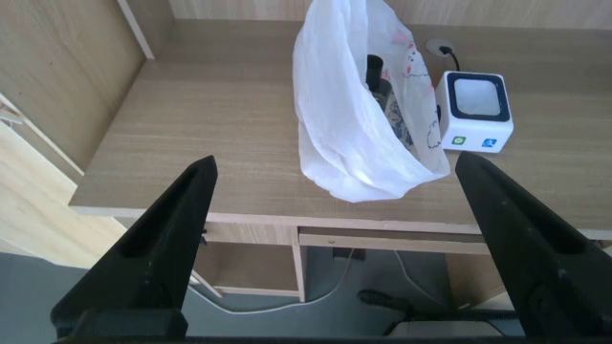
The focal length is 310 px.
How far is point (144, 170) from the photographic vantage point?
46.3 centimetres

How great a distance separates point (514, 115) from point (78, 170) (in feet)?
2.405

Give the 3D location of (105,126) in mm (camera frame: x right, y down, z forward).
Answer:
(-348, -89, 546)

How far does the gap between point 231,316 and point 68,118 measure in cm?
77.2

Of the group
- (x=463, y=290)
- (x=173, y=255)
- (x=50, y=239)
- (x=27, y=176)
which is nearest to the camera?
(x=173, y=255)

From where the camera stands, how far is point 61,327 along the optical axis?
0.067 m

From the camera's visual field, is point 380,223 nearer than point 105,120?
Yes

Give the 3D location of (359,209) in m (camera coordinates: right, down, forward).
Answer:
(0.072, 0.043, 0.430)

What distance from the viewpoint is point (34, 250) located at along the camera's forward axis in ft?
3.134

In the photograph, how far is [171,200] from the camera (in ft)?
0.336

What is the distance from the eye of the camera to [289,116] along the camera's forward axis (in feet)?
1.735

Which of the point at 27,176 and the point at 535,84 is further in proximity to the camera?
the point at 535,84

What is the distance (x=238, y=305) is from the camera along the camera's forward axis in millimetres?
1032

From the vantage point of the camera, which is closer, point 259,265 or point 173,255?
point 173,255

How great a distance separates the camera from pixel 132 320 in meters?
0.065

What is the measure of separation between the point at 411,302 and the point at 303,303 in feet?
1.166

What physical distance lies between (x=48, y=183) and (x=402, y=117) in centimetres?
59.1

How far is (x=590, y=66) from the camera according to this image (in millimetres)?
616

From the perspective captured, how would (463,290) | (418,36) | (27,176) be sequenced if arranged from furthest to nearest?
(463,290), (418,36), (27,176)

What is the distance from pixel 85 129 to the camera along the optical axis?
50.5 centimetres

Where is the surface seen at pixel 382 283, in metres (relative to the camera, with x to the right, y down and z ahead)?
(0.259, 0.358, 1.073)

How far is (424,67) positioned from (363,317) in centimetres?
81.1

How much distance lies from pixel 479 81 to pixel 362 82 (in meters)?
0.250
